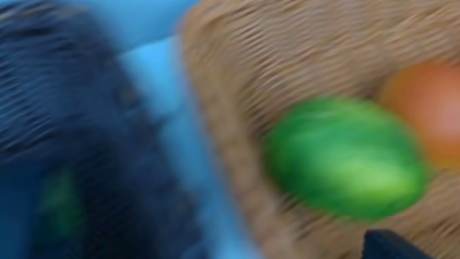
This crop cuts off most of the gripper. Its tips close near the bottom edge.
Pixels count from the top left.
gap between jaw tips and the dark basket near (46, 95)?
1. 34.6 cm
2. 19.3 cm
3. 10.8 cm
2
